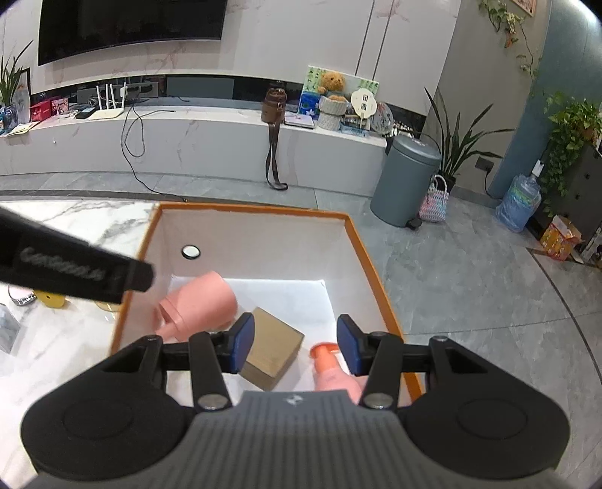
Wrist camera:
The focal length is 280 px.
Q1. Check whether the pink cup at (199, 307) lies at a greater depth than pixel (126, 236).
A1. No

Q2. The long white shelf at (188, 139) is further than the tan cardboard block at (273, 348) by how much (m)?
A2. ~0.910 m

Q3. Guess how far the orange cap at (325, 359) is from the lens. In m, please.
A3. ~0.265 m

Q4. Distance of the teddy bear at (331, 84) relative to the orange cap at (325, 359) (m)?
A4. ~1.281 m

Q5. pixel (136, 302) vs pixel (368, 72), which is further away
A5. Pixel (368, 72)

Q6. How far is the grey trash bin at (405, 181) from where the picture was taken (m)?
A6. ~1.130 m

Q7. Pick the farther one: pixel (491, 265) or pixel (367, 328).
A7. Pixel (491, 265)

